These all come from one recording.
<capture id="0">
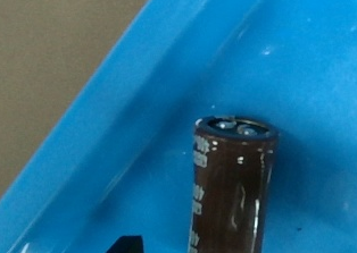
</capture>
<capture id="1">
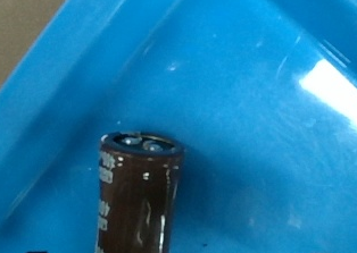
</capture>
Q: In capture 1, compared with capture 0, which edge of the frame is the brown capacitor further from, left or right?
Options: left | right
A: right
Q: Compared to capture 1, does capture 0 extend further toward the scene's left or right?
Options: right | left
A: left
